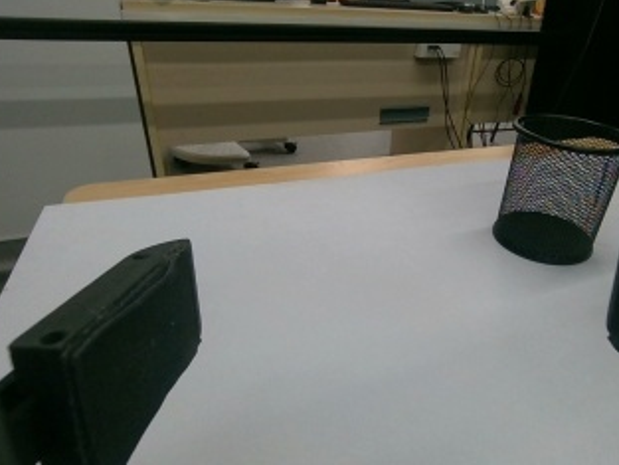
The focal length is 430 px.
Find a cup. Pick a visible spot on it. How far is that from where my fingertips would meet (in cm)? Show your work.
Where the fingertips would meet: at (395, 256), depth ≈ 11.4 cm
Cup: at (572, 151), depth ≈ 29.7 cm
Forward = object depth - fingertip depth = 29.7 - 11.4 = 18.3 cm
Right of the fingertips ≈ 13.9 cm
Down from the fingertips ≈ -6.1 cm
Total distance = sqrt(forward^2 + right^2 + down^2) = sqrt(18.3^2 + 13.9^2 + (-6.1)^2) = 23.8 cm
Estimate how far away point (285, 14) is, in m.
1.291
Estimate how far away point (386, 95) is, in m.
1.584
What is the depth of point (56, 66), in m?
1.135
